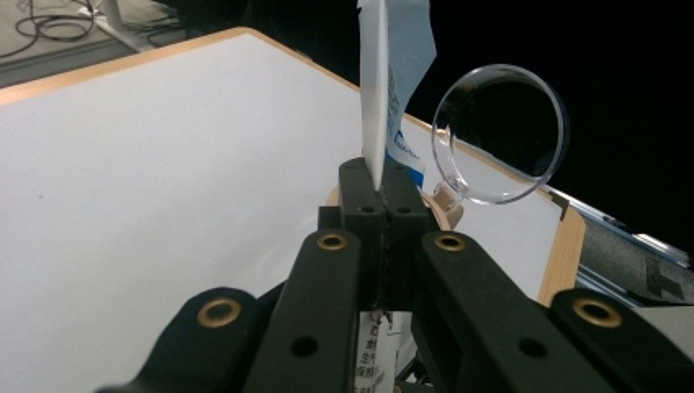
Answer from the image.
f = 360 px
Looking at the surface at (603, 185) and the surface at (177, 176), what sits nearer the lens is the surface at (177, 176).
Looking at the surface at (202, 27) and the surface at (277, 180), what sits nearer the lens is the surface at (277, 180).
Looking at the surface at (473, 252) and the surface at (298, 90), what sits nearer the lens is the surface at (473, 252).
